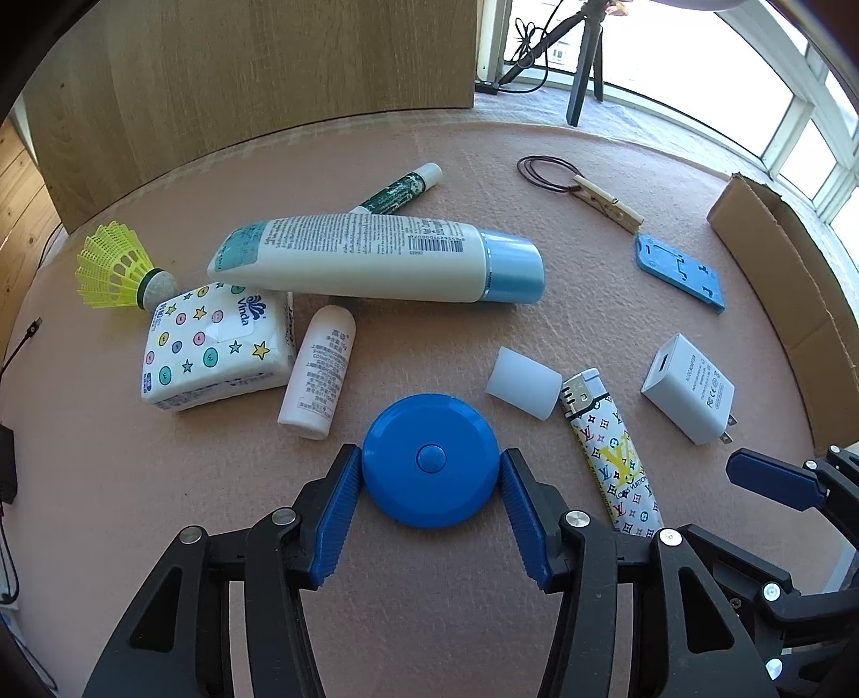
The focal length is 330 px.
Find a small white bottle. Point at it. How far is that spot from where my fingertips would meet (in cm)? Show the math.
Where the fingertips would meet: at (430, 451), depth ~ 13.1 cm
Small white bottle: at (320, 387), depth ~ 11.7 cm
Ahead = object depth - fingertip depth = 11.7 - 13.1 = -1.4 cm
Right of the fingertips ~ -4.1 cm
Down from the fingertips ~ -2.7 cm
Total distance = sqrt(ahead**2 + right**2 + down**2) = sqrt((-1.4)**2 + (-4.1)**2 + (-2.7)**2) = 5.1 cm
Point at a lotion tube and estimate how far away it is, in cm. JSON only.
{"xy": [376, 258], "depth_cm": 11.7}
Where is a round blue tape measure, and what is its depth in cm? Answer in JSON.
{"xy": [430, 462], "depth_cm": 10.9}
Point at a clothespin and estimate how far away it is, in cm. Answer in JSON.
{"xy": [607, 203], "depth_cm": 18.6}
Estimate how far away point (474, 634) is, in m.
0.095
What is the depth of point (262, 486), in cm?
11.7
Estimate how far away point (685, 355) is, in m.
0.123
